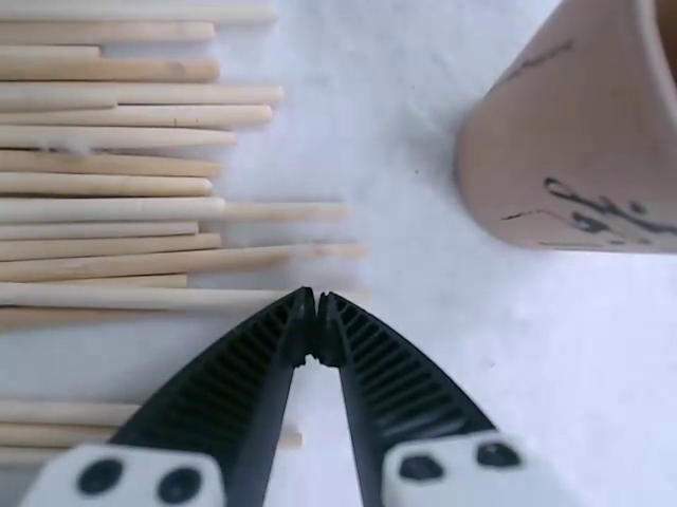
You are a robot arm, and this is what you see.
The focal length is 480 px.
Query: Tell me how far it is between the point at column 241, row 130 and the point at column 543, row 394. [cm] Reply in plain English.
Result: Going straight from the point at column 241, row 130 to the point at column 543, row 394 covers 12.5 cm.
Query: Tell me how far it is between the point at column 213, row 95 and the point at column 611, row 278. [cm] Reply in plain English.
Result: Going straight from the point at column 213, row 95 to the point at column 611, row 278 covers 13.9 cm.
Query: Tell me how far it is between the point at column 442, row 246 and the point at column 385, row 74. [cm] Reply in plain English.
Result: Going straight from the point at column 442, row 246 to the point at column 385, row 74 covers 5.8 cm.
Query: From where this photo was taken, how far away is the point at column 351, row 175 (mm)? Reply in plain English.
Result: The camera is separated from the point at column 351, row 175 by 149 mm.
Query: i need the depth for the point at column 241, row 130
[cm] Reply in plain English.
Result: The depth of the point at column 241, row 130 is 14.5 cm.
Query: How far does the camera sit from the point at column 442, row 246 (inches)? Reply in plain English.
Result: Along the camera's viewing axis, the point at column 442, row 246 is 6.0 in out.
